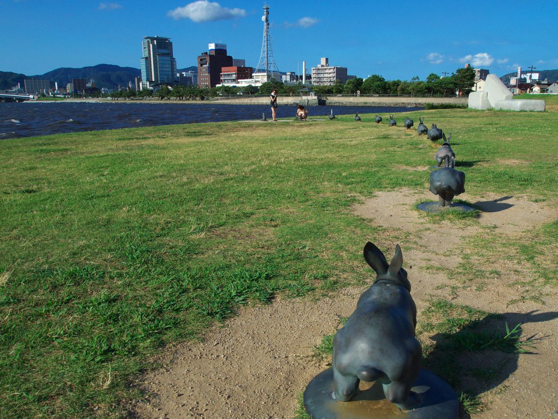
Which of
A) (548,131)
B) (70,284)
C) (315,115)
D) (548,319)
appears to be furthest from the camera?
(315,115)

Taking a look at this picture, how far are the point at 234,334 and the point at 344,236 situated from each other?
2.37 metres

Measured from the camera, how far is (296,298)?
12.7 ft

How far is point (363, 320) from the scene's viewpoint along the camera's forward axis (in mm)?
2389

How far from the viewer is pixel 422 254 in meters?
4.86

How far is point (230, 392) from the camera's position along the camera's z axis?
275cm

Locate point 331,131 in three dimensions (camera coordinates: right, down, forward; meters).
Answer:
(2.18, -3.23, 18.42)

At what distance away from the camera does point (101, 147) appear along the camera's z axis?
14773 millimetres

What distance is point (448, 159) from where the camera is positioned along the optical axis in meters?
6.75

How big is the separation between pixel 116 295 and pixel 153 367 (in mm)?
1169

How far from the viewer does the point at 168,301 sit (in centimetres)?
378

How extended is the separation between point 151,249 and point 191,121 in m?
31.3

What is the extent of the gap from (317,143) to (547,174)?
24.0 ft

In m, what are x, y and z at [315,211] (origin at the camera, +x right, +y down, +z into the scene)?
(0.53, 0.02, 6.48)

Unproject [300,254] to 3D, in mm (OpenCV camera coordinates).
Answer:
(236, 490, 4824)

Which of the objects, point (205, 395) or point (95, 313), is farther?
point (95, 313)

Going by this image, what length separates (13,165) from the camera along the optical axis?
1112 centimetres

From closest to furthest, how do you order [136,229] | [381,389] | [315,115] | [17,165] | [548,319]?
1. [381,389]
2. [548,319]
3. [136,229]
4. [17,165]
5. [315,115]

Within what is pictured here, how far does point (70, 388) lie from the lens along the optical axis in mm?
2729

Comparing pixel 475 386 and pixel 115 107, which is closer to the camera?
pixel 475 386

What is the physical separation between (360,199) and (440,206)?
1.30m

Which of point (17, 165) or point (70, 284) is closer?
point (70, 284)

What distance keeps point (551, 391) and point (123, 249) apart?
13.6 feet
